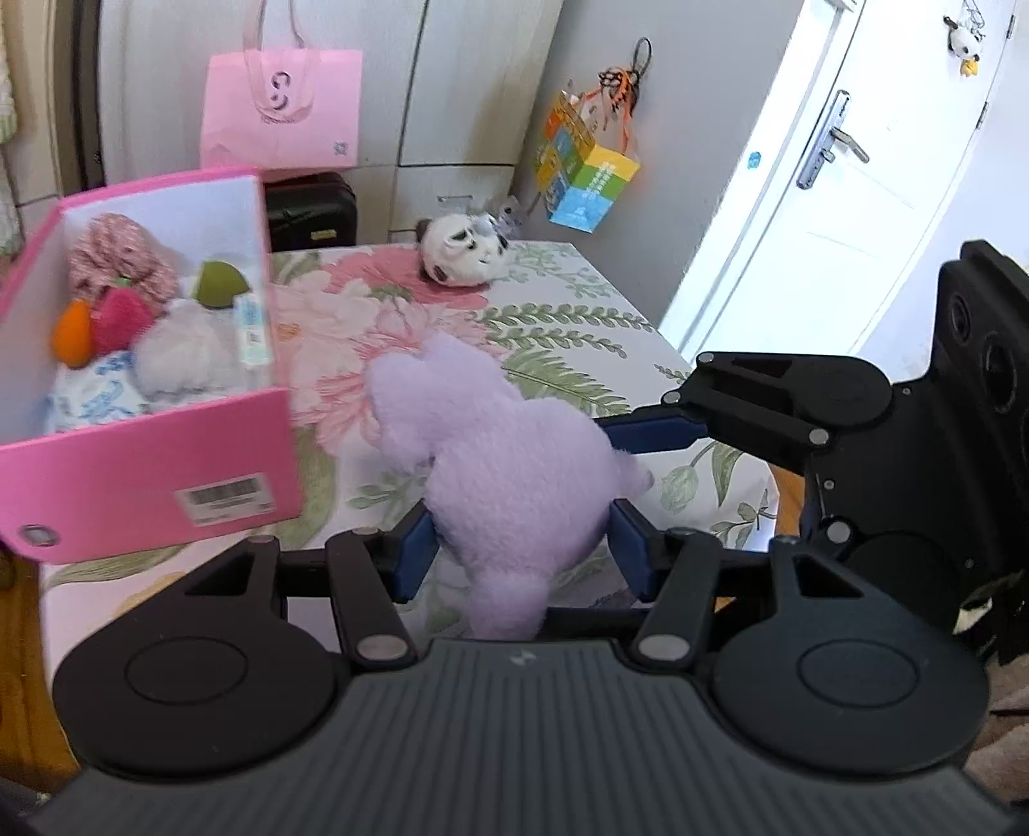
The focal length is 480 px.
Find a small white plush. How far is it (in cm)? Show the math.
Location: (466, 251)
Endpoints: (422, 257), (508, 241)
Size in the image = sqrt((508 - 422)^2 + (257 - 241)^2) = 87 px
Actual size ≈ 8.3 cm
Distance = focal length * actual size / size in the image = 480 * 8.3 / 87 = 45.8 cm
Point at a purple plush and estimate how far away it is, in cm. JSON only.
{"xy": [523, 483], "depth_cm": 14.8}
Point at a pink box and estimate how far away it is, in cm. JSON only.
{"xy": [141, 480], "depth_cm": 17.0}
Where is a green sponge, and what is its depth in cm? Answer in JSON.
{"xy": [219, 283], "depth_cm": 34.2}
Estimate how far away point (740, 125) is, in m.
0.627
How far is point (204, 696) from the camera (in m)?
0.040
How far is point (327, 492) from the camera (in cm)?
27.6
